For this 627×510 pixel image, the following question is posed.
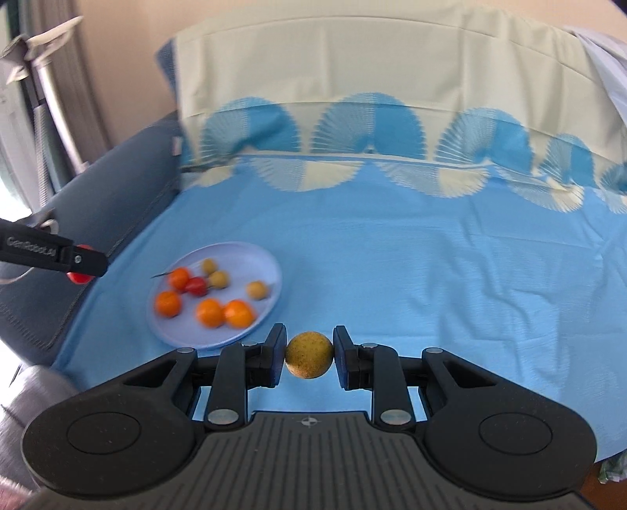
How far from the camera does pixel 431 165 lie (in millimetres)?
606

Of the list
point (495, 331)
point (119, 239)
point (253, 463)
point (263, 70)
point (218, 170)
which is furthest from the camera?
point (218, 170)

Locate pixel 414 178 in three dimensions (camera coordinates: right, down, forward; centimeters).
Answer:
(21.8, -17.7, 57.3)

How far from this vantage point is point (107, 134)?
86.8cm

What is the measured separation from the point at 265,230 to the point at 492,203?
17.79 inches

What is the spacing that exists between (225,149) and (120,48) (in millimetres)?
652

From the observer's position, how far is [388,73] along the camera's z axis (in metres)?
0.539

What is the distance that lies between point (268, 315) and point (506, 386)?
33.8 centimetres

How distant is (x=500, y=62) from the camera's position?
45.3 centimetres

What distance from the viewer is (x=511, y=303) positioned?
336mm

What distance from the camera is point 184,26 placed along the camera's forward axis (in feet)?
1.981

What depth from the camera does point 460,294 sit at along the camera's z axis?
36.4cm

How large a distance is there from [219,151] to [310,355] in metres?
0.681

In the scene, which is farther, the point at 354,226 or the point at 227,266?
the point at 354,226

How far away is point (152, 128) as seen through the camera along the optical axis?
2.130 ft

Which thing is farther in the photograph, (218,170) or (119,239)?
(218,170)

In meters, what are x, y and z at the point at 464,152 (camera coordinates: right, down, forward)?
(0.364, -0.261, 0.593)

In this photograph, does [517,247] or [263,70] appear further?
[263,70]

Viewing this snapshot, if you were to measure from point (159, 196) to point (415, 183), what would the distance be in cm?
57.1

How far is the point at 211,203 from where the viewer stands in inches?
23.26

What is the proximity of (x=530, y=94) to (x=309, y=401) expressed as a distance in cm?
78.1

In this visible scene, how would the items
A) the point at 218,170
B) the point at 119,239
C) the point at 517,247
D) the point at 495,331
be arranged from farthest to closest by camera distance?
the point at 218,170
the point at 119,239
the point at 517,247
the point at 495,331

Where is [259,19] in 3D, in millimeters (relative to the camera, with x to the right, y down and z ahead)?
(-120, -565, 499)
